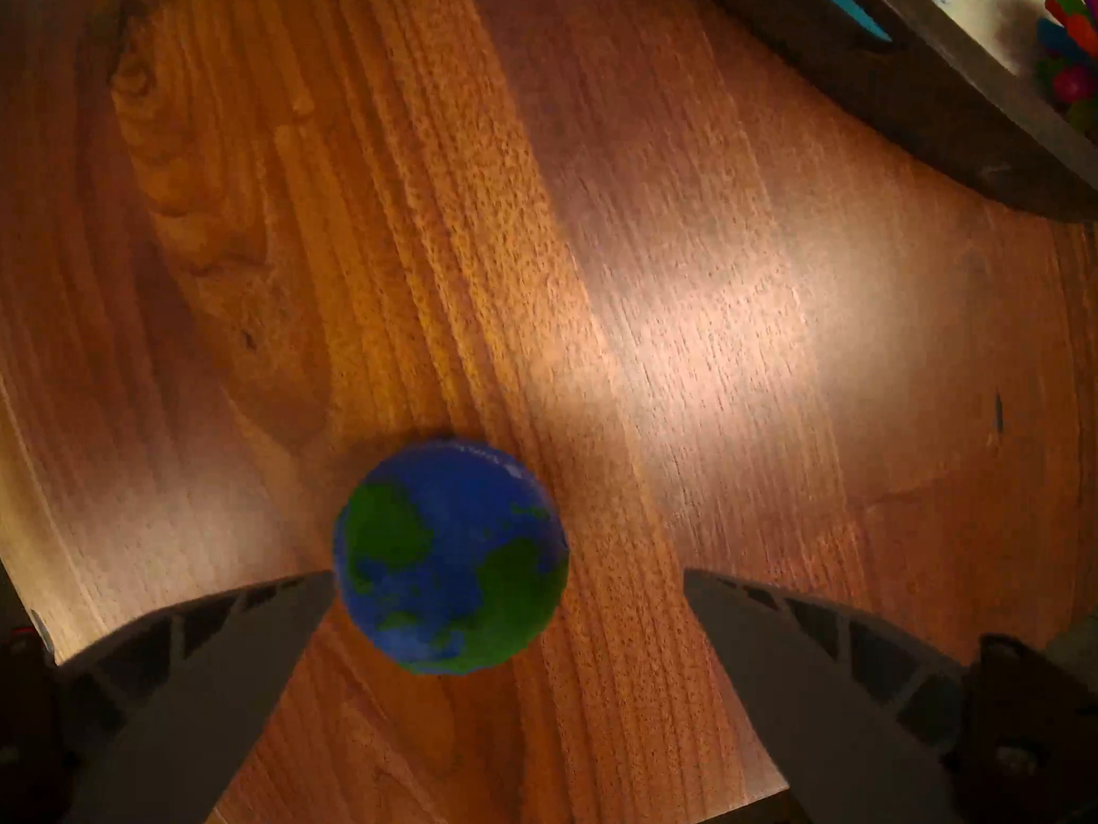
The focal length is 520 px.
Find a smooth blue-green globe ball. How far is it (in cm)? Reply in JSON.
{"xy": [449, 537], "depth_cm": 11.8}
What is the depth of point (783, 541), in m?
0.18
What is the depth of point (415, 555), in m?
0.12
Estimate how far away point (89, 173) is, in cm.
15.5
